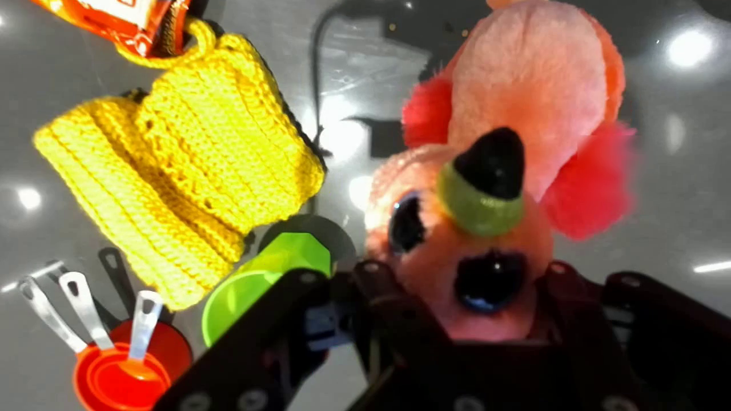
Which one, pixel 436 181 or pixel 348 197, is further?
pixel 348 197

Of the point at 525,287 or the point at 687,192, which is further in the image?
the point at 687,192

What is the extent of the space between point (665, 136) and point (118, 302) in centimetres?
51.8

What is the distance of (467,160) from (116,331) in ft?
1.311

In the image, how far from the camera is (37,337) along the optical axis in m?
0.425

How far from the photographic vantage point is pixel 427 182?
0.131 metres

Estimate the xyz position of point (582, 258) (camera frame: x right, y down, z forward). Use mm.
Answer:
(197, 48, 382)

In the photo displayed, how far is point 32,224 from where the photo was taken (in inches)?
15.45

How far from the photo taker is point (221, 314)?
312mm

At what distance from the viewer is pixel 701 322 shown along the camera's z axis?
4.00 inches

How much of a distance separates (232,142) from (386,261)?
255 mm

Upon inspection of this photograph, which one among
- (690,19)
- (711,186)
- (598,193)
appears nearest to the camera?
(598,193)

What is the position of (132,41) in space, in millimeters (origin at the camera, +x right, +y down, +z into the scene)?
(-174, -123, 312)

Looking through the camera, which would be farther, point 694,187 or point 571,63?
point 694,187

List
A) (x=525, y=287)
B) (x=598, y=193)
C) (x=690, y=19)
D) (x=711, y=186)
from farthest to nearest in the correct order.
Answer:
1. (x=711, y=186)
2. (x=690, y=19)
3. (x=598, y=193)
4. (x=525, y=287)

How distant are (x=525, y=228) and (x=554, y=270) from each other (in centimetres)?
1.6

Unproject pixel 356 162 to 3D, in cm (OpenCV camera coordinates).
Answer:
(-0.8, -3.8, 36.4)

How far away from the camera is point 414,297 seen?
0.103 meters

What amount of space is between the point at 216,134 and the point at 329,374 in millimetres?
260

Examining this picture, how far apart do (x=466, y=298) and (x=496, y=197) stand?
0.031 m

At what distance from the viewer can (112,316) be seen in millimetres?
415

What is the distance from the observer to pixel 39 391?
0.442 meters

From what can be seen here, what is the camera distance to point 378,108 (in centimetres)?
35.1
